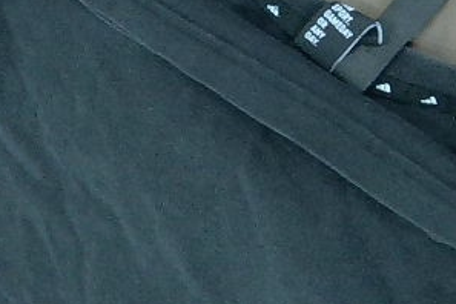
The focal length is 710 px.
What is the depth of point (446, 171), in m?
0.294
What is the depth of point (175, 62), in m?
0.328
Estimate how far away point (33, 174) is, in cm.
40.3
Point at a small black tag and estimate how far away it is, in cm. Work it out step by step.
Position in the image: (335, 29)
Endpoints: (318, 63), (361, 13)
Apparent span = √((361 - 318)² + (63 - 13)²) = 66 px
True span ≈ 2.9 cm
Distance = focal length · true span / apparent span = 710 · 2.9 / 66 = 31.2 cm
